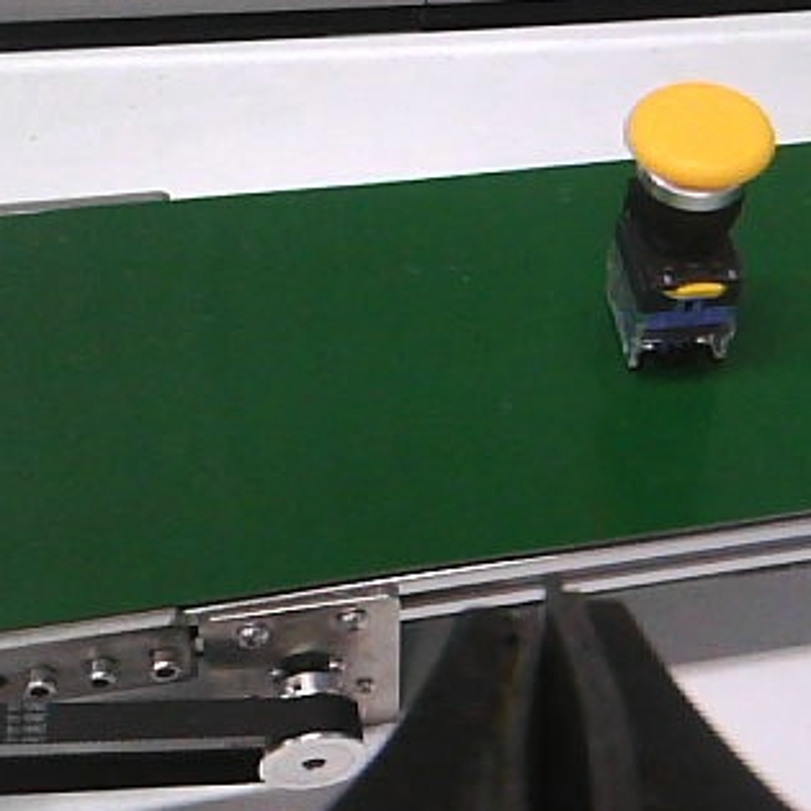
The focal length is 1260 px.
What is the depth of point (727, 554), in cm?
33.8
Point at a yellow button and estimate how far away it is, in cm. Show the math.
Location: (701, 135)
Opposite edges: (626, 136), (773, 136)
Span in pixels = 773 - 626 = 147 px
Real span ~ 3.6 cm
Depth = focal length * real span / span in pixels = 1260 * 3.6 / 147 = 30.9 cm
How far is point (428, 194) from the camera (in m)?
0.41
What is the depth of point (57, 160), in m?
0.51
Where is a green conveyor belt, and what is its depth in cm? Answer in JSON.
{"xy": [266, 392], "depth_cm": 35.3}
